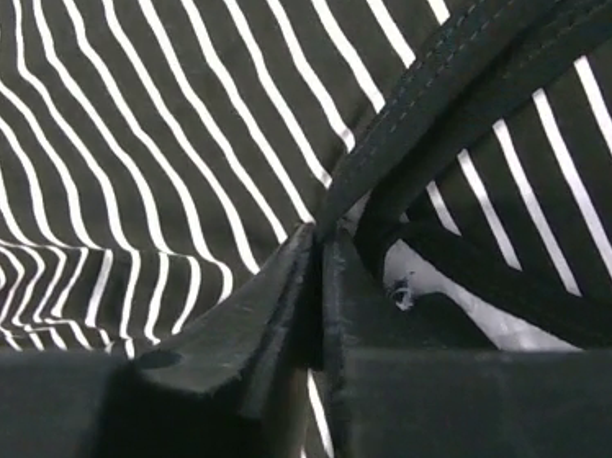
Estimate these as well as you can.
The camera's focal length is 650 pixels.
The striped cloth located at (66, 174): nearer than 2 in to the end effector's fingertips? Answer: no
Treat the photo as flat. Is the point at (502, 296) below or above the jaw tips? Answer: below
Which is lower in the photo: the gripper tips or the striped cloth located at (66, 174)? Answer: the gripper tips
